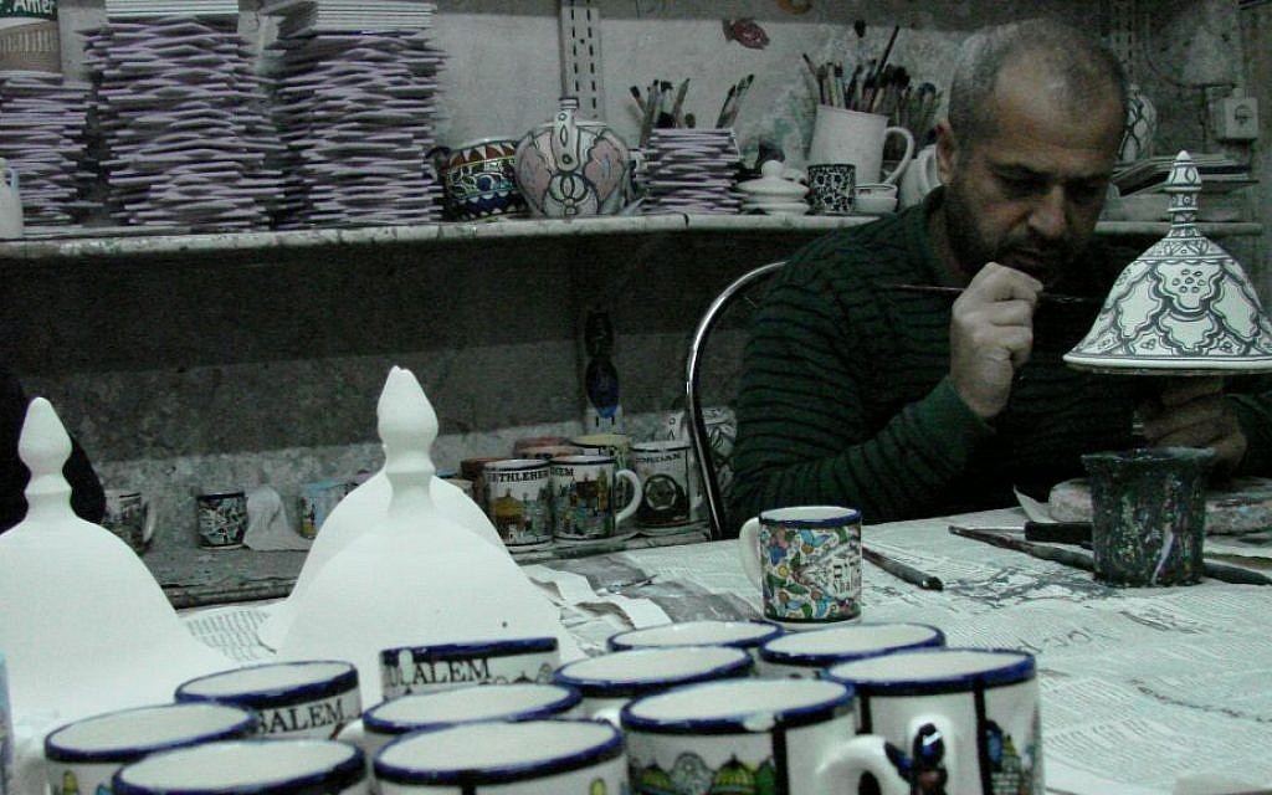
Give an estimate of the distance between the painted ceramic mug at column 460, row 709 and the ceramic mug at column 506, row 759.

About 6.1 cm, straight-line.

